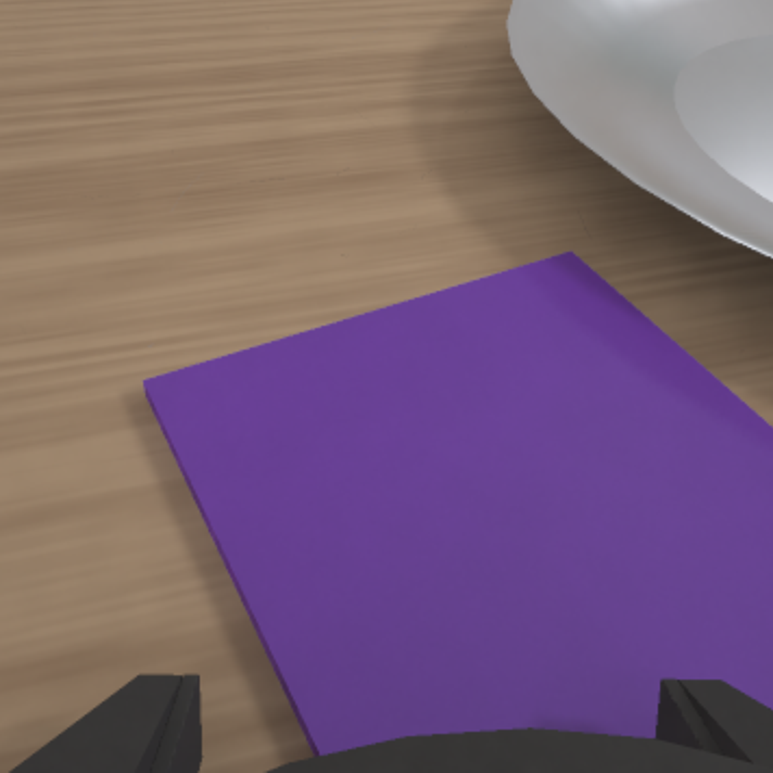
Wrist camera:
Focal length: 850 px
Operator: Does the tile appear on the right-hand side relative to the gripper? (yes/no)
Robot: yes
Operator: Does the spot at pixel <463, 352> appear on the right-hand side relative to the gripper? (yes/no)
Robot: yes
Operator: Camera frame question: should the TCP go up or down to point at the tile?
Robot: To point right at the tile, the image-frame shift for the gripper is up.
